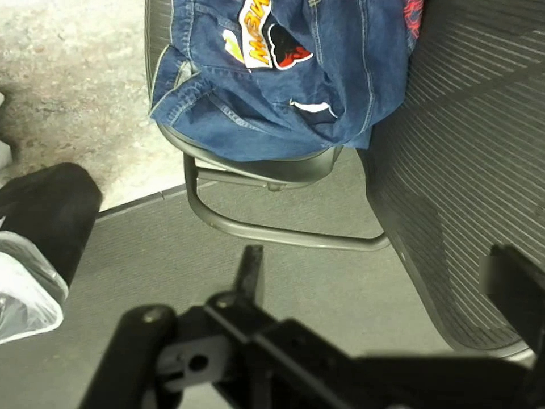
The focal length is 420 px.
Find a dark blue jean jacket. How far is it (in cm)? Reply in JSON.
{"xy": [288, 108], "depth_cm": 69.2}
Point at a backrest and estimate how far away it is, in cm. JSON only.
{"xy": [510, 158], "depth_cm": 51.8}
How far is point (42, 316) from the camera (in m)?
1.082
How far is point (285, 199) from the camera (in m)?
1.480
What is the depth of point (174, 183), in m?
1.472
